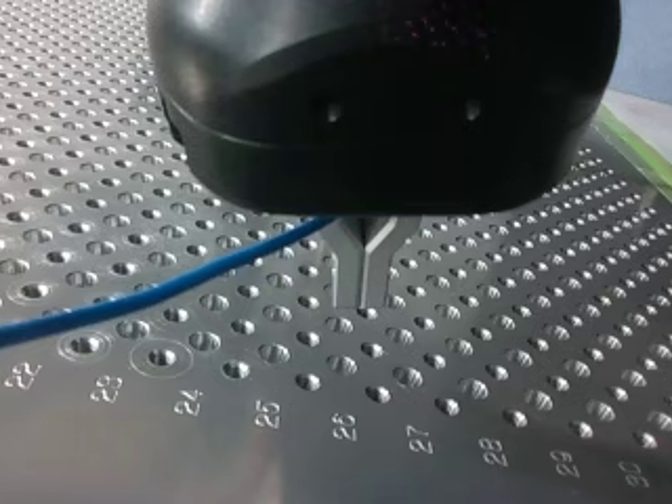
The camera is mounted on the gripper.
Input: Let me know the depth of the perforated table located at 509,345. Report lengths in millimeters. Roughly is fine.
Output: 215 millimeters
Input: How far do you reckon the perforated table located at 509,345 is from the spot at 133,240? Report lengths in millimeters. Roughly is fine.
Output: 133 millimeters
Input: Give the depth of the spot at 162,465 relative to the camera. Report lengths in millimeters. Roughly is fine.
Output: 138 millimeters
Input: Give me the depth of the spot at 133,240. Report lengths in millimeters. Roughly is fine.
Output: 220 millimeters
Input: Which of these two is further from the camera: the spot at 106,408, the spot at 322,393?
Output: the spot at 322,393
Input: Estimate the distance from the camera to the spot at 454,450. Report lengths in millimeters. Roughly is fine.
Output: 165 millimeters
